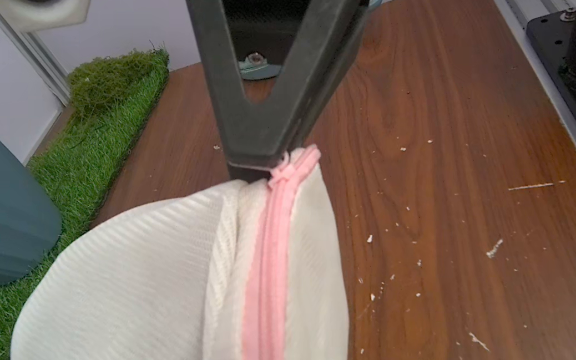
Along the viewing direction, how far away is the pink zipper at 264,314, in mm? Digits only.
75
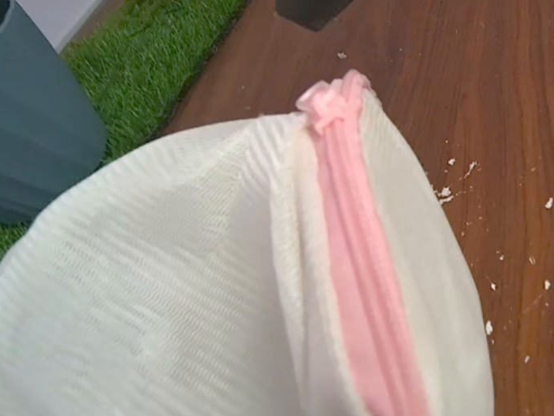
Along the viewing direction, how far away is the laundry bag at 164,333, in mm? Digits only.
137
